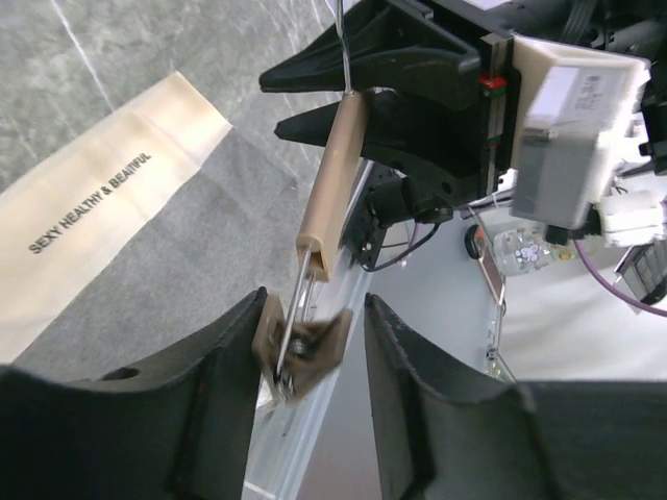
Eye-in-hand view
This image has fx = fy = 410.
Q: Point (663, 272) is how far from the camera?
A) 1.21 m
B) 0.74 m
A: B
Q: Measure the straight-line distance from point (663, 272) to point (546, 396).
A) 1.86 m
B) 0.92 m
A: B
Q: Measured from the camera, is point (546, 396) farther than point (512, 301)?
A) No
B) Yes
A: A
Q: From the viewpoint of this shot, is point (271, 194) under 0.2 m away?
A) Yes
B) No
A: B
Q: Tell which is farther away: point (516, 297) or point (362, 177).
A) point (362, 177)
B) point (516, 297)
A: B
